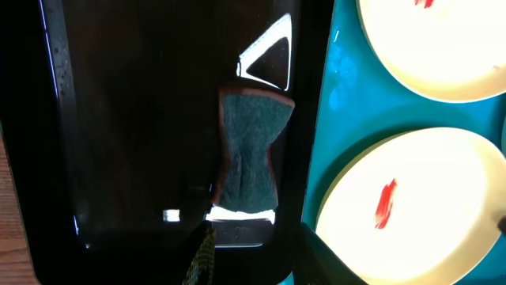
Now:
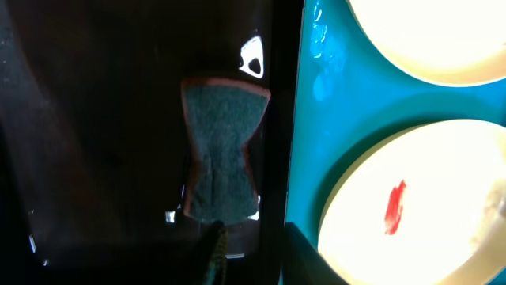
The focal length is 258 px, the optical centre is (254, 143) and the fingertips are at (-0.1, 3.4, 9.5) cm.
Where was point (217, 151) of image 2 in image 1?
[248, 151]
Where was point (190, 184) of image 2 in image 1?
[220, 178]
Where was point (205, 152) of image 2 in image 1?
[236, 151]
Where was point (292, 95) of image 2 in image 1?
[316, 106]
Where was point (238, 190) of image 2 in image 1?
[262, 185]
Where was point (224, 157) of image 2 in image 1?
[254, 156]
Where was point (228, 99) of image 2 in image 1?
[261, 107]
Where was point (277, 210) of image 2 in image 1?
[294, 203]
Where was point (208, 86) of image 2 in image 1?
[244, 95]
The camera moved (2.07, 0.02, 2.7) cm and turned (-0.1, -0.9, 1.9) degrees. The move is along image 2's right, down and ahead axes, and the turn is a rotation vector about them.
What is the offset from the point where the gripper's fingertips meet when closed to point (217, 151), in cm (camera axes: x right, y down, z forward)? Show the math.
Same point in image 1: (248, 151)
Lens distortion: small
Without the rotation = (248, 151) rotated by (0.1, 0.9, -1.9) degrees = (252, 151)
Shift in x = 252 − 217 = 35 px
Pixels from centre = 252 − 254 = -2 px
Depth = (focal length × move right − pixels from centre × move ahead) ÷ shift = (258 × 2.07 − (-2) × 2.7) ÷ 35 = (534.06 − (-5.4)) ÷ 35 = 539.46 ÷ 35 = 15.4 cm
Right of the camera = (x − centre x) × depth ÷ focal length = (217 − 254) × 15.4 ÷ 258 = -2.2 cm
Down from the camera = (y − centre y) × depth ÷ focal length = (151 − 143) × 15.4 ÷ 258 = 0.5 cm
Offset = (right, down, depth) − fingertips = (-2.2, 0.5, 15.4) − (-0.1, 3.4, 9.5) = (-2.1, -2.9, 5.9) cm
Between the fingers? no
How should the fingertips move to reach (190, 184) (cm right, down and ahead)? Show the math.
Same point in image 1: (220, 178)
Lens distortion: small
Without the rotation = (220, 178) rotated by (0.1, 0.9, -1.9) degrees = (225, 179)
Shift in x = 225 − 190 = 35 px
Pixels from centre = 225 − 254 = -29 px
Depth = (focal length × move right − pixels from centre × move ahead) ÷ shift = (258 × 2.07 − (-29) × 2.7) ÷ 35 = (534.06 − (-78.3)) ÷ 35 = 612.36 ÷ 35 = 17.5 cm
Right of the camera = (x − centre x) × depth ÷ focal length = (190 − 254) × 17.5 ÷ 258 = -4.3 cm
Down from the camera = (y − centre y) × depth ÷ focal length = (184 − 143) × 17.5 ÷ 258 = 2.8 cm
Offset = (right, down, depth) − fingertips = (-4.3, 2.8, 17.5) − (-0.1, 3.4, 9.5) = (-4.2, -0.6, 8.0) cm
Between the fingers? no
